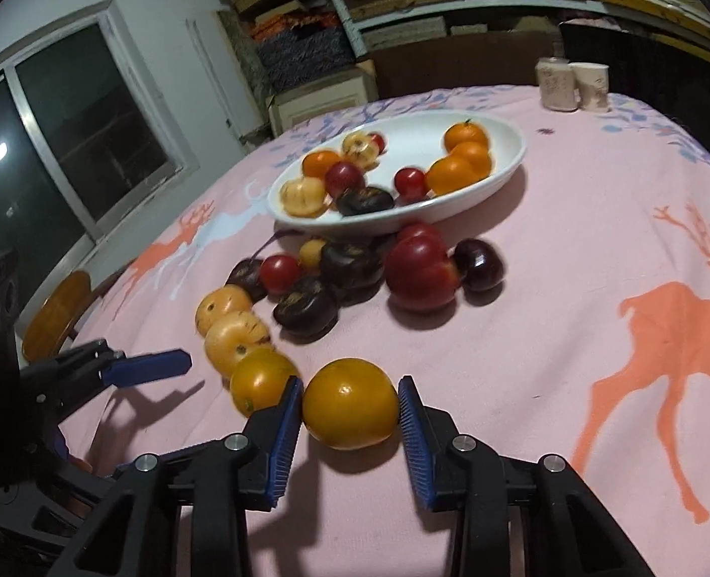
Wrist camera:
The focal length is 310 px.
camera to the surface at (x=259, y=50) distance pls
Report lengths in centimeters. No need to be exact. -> Its depth is about 135 cm.
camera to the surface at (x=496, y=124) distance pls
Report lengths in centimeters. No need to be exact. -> Its depth is about 27 cm.
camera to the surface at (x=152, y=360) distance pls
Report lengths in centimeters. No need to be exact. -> Its depth is about 15 cm.
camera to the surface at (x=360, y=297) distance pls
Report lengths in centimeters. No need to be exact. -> Its depth is about 20 cm.
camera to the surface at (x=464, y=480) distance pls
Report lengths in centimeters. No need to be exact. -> Its depth is about 6 cm.
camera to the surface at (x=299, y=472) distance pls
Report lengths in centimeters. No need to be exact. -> Its depth is about 12 cm.
